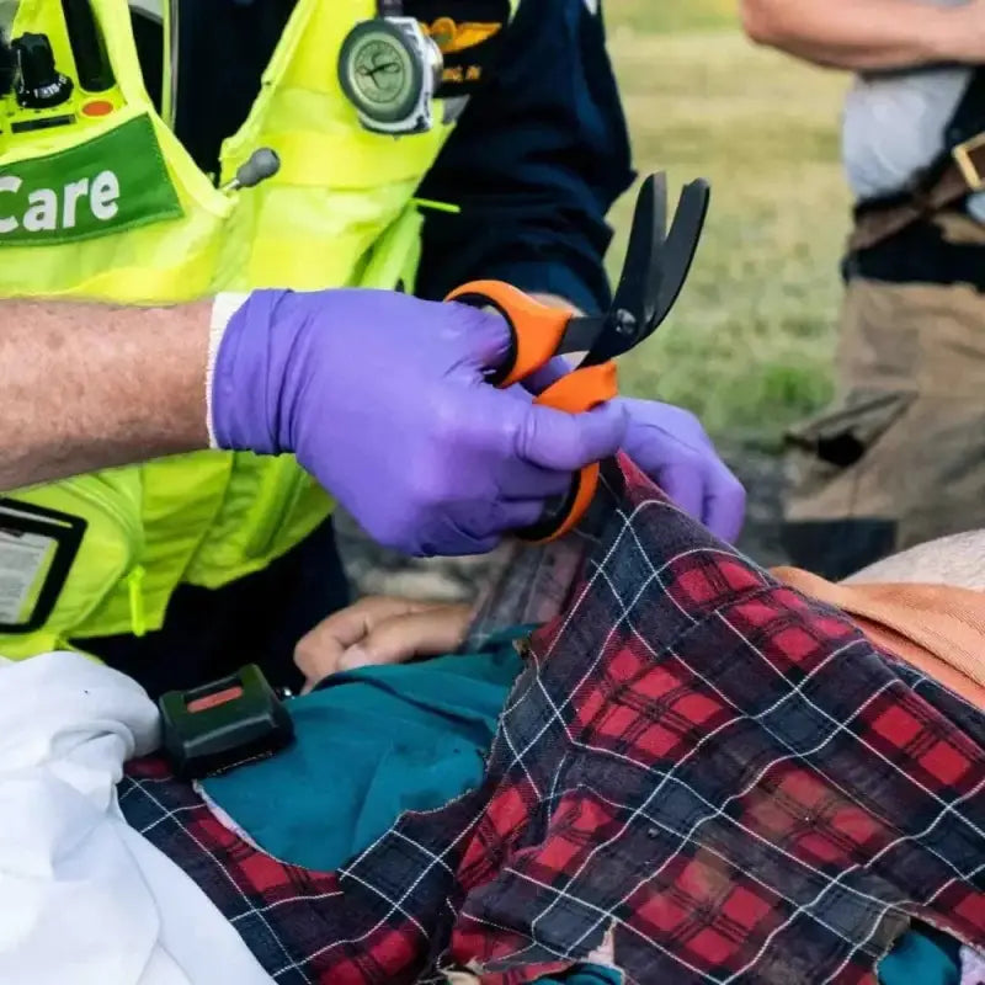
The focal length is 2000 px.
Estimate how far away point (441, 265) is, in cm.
112.5
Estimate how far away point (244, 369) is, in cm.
83.5
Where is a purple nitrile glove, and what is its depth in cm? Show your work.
Position in the image: (399, 415)
Edges: (222, 345), (569, 482)
Apparent size = √((569 − 222)² + (482 − 345)²) = 373 px
Real size ≈ 15.4 cm
Depth = focal length × real size ÷ apparent size = 2000 × 15.4 ÷ 373 = 82.6 cm
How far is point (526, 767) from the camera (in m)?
0.815
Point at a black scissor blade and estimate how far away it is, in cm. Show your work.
Position in the image: (635, 276)
Edges: (613, 357), (665, 175)
Apparent size = √((665 − 613)² + (357 − 175)²) = 189 px
Real size ≈ 7.4 cm
Depth = focal length × real size ÷ apparent size = 2000 × 7.4 ÷ 189 = 78.3 cm
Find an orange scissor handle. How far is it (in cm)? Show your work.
Position in the image: (559, 394)
Edges: (515, 288), (584, 515)
Apparent size = √((584 − 515)² + (515 − 288)²) = 237 px
Real size ≈ 9.7 cm
Depth = focal length × real size ÷ apparent size = 2000 × 9.7 ÷ 237 = 81.9 cm
